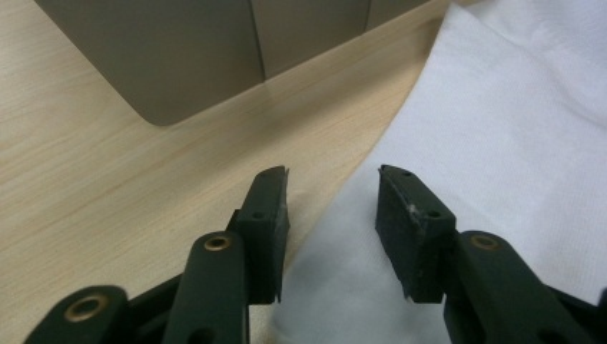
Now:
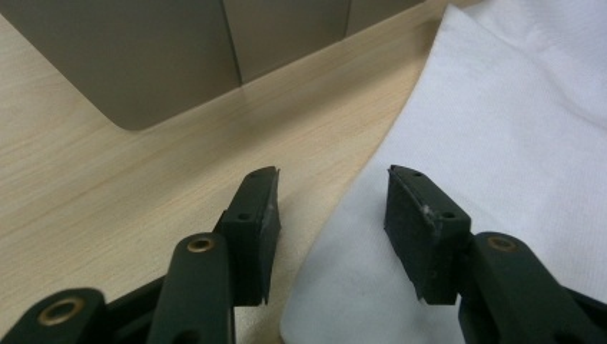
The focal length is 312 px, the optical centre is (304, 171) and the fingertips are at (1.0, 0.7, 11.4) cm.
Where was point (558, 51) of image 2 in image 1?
[565, 49]
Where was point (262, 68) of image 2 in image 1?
[285, 63]
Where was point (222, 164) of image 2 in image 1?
[248, 157]
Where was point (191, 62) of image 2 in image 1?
[218, 58]
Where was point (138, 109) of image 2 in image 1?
[167, 105]
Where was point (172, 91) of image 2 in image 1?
[200, 86]
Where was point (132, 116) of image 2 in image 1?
[162, 112]
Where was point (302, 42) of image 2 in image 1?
[324, 37]
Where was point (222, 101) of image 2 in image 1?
[247, 96]
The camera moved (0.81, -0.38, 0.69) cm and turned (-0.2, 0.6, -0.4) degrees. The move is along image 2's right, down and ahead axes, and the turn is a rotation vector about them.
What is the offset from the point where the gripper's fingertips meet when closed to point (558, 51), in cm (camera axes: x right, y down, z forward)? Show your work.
Match in image 1: (565, 49)
Lens distortion: small
Corrected for the turn = (565, 49) rotated by (0.2, -0.6, 0.4) degrees = (561, 51)
Disparity in x = 561 − 558 = 3 px, too small to triangulate
Depth ≈ 15.7 cm
Right of the camera ≈ 13.0 cm
Down from the camera ≈ -6.1 cm
Offset = (right, down, depth) − fingertips = (13.0, -6.1, 15.7) − (1.0, 0.7, 11.4) = (12.0, -6.8, 4.3) cm
Would the fingertips close on that exact spot? no
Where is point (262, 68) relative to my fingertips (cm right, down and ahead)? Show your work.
Match in image 1: (285, 63)
Lens distortion: small
Corrected for the turn = (285, 63) rotated by (0.2, -0.6, 0.4) degrees = (282, 62)
Disparity in x = 282 − 262 = 20 px
Pixels from centre = 282 − 304 = -22 px
Depth = (focal length × move right − pixels from centre × move ahead) ÷ disparity = (312 × 0.81 − (-22) × 0.69) ÷ 20 = (252.72 − (-15.18)) ÷ 20 = 267.9 ÷ 20 = 13.4 cm
Right of the camera = (x − centre x) × depth ÷ focal length = (262 − 304) × 13.4 ÷ 312 = -1.8 cm
Down from the camera = (y − centre y) × depth ÷ focal length = (68 − 171) × 13.4 ÷ 312 = -4.4 cm
Offset = (right, down, depth) − fingertips = (-1.8, -4.4, 13.4) − (1.0, 0.7, 11.4) = (-2.8, -5.1, 2.0) cm
Would the fingertips close on that exact spot? no
